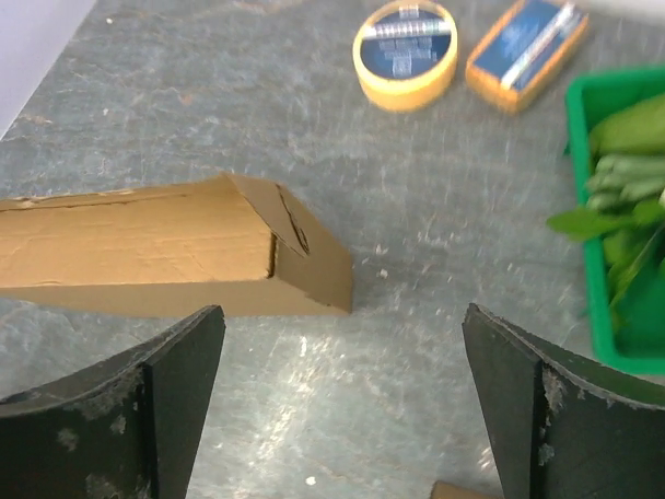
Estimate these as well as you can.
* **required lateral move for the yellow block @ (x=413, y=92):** right
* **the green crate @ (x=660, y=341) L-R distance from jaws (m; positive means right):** 0.257
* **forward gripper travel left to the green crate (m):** 0.085
